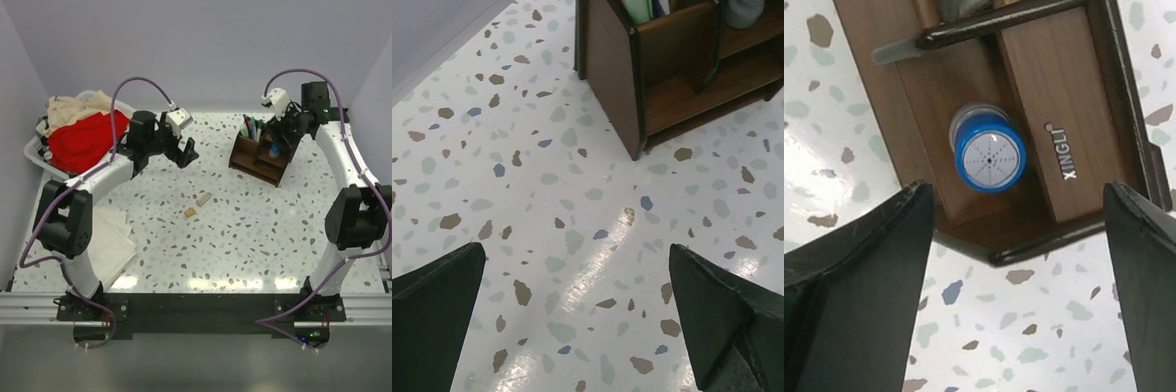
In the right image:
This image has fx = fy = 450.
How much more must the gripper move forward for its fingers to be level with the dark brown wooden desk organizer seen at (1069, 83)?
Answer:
0.064m
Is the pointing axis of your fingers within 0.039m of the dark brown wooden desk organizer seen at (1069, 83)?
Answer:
Yes
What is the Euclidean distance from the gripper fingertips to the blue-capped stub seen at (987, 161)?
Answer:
0.029m
